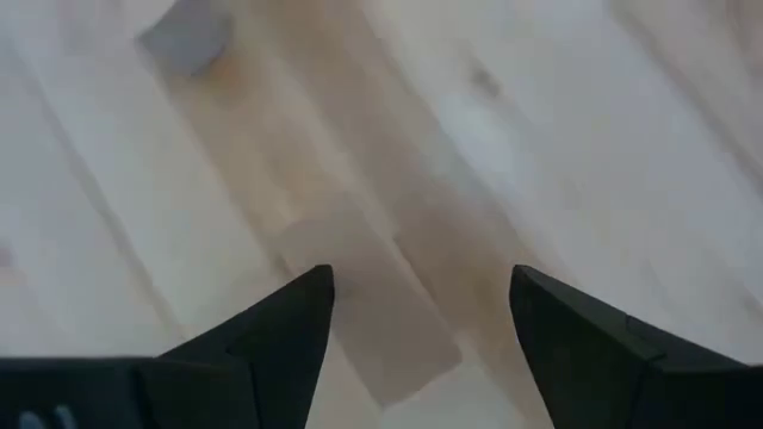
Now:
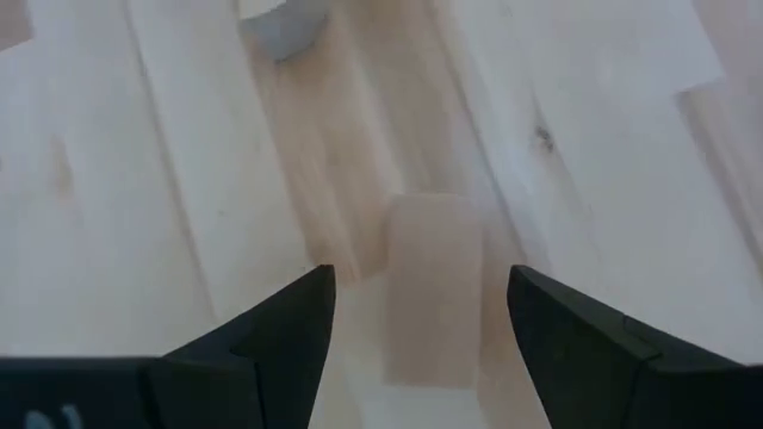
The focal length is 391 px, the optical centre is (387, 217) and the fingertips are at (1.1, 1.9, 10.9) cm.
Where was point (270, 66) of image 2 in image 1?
[183, 80]
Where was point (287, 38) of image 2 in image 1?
[191, 47]
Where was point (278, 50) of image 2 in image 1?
[185, 64]
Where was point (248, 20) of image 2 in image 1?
[141, 38]
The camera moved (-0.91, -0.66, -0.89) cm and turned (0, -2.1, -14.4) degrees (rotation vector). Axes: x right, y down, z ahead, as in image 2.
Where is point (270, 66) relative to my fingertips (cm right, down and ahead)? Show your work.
In image 1: (183, 80)
Lens distortion: small
Corrected for the turn = (183, 80) rotated by (0, 2.1, 14.4) degrees = (240, 38)
Disparity in x = 240 − 270 = -30 px
Pixels from centre = 240 − 387 = -147 px
Depth = (focal length × move right − pixels from centre × move ahead) ÷ disparity = (391 × (-0.91) − (-147) × (-0.89)) ÷ (-30) = (-355.81 − 130.83) ÷ (-30) = -486.64 ÷ (-30) = 16.2 cm
Right of the camera = (x − centre x) × depth ÷ focal length = (270 − 387) × 16.2 ÷ 391 = -4.8 cm
Down from the camera = (y − centre y) × depth ÷ focal length = (66 − 217) × 16.2 ÷ 391 = -6.3 cm
From the fingertips = (right, down, depth) − fingertips = (-4.8, -6.3, 16.2) − (1.1, 1.9, 10.9) = (-5.9, -8.2, 5.3) cm
Is that point where the fingertips would close? no
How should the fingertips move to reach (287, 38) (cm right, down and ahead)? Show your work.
In image 1: (191, 47)
Lens distortion: small
Corrected for the turn = (191, 47) rotated by (0, 2.1, 14.4) degrees = (256, 9)
Disparity in x = 256 − 287 = -31 px
Pixels from centre = 256 − 387 = -131 px
Depth = (focal length × move right − pixels from centre × move ahead) ÷ disparity = (391 × (-0.91) − (-131) × (-0.89)) ÷ (-31) = (-355.81 − 116.59) ÷ (-31) = -472.4 ÷ (-31) = 15.2 cm
Right of the camera = (x − centre x) × depth ÷ focal length = (287 − 387) × 15.2 ÷ 391 = -3.9 cm
Down from the camera = (y − centre y) × depth ÷ focal length = (38 − 217) × 15.2 ÷ 391 = -7.0 cm
From the fingertips = (right, down, depth) − fingertips = (-3.9, -7.0, 15.2) − (1.1, 1.9, 10.9) = (-5.0, -8.9, 4.3) cm
Is that point where the fingertips would close? no
